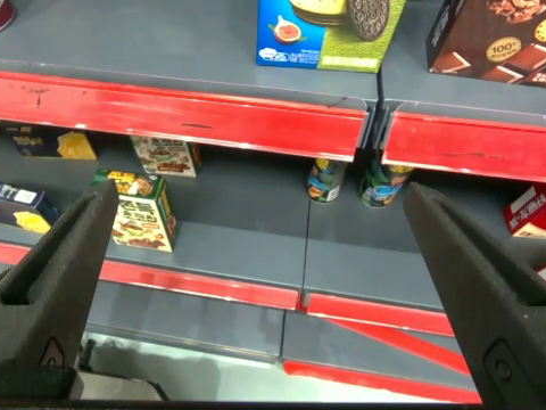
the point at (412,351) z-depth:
91.2 cm
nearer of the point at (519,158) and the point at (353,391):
the point at (519,158)
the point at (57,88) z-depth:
25.8 cm
